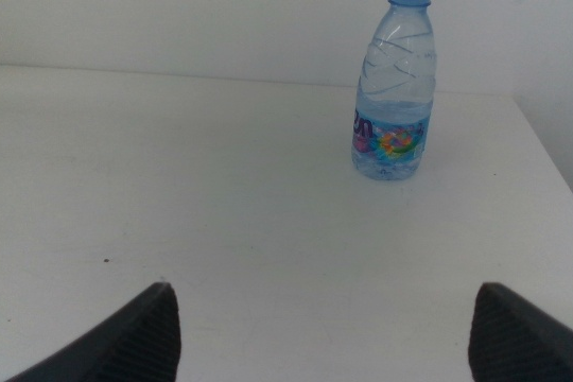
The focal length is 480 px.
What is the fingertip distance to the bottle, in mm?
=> 302
